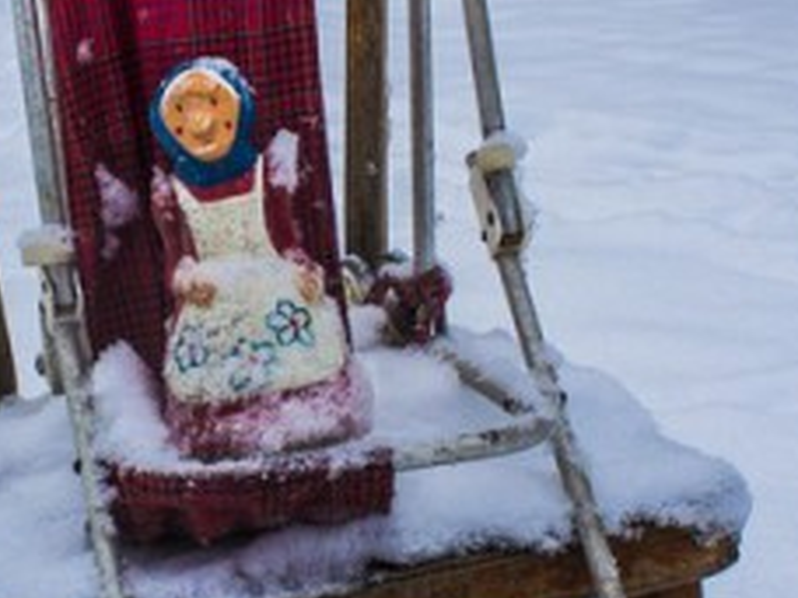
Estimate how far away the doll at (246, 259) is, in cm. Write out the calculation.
Endpoints: (175, 68), (286, 454)
Actual size: about 33.3 cm
Size in the image = sqrt((286 - 175)^2 + (454 - 68)^2) = 402 px
Focal length: about 1560 px
Distance = focal length * actual size / size in the image = 1560 * 33.3 / 402 = 129.2 cm
